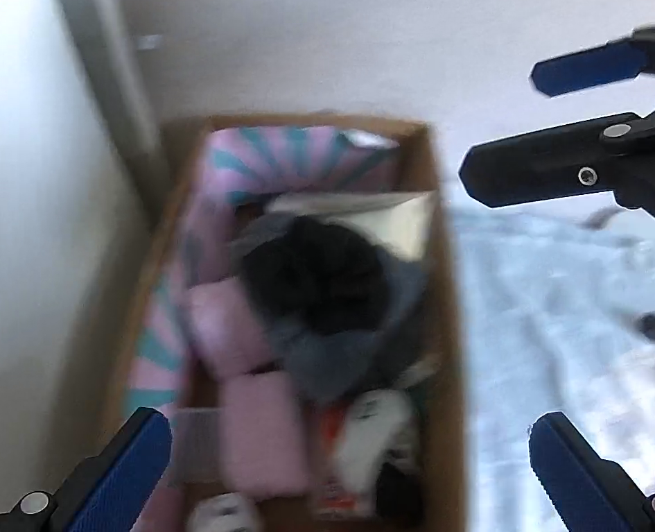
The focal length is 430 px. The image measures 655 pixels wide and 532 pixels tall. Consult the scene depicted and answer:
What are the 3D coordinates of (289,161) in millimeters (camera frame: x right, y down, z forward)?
(-30, -80, 322)

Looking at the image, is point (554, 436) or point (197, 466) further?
point (197, 466)

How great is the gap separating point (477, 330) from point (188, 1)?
32.7 centimetres

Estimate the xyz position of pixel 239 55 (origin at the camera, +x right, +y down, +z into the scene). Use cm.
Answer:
(-6.2, -14.7, 27.0)

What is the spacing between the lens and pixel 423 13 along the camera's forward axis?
0.237 metres

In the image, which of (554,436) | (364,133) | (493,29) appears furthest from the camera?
(364,133)

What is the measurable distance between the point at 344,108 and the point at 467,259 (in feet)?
0.554

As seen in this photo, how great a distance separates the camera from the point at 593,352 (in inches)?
12.43

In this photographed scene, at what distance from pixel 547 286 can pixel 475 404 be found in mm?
137

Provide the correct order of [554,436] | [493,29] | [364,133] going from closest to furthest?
[554,436] < [493,29] < [364,133]

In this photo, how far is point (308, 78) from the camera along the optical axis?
0.283m

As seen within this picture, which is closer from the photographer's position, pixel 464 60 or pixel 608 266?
pixel 464 60

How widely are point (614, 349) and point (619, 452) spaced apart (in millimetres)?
95

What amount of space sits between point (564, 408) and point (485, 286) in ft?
0.407

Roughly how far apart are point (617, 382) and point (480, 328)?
137 millimetres

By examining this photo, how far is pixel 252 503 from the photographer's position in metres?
0.248

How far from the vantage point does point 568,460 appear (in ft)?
0.253

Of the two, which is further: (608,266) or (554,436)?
(608,266)

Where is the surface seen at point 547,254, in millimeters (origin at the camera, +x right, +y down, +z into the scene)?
(207, -14, 367)

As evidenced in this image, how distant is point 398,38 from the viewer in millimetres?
254

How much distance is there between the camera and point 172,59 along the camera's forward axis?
27.0 cm

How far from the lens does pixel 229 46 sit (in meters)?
0.264

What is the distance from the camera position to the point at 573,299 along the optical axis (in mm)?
346
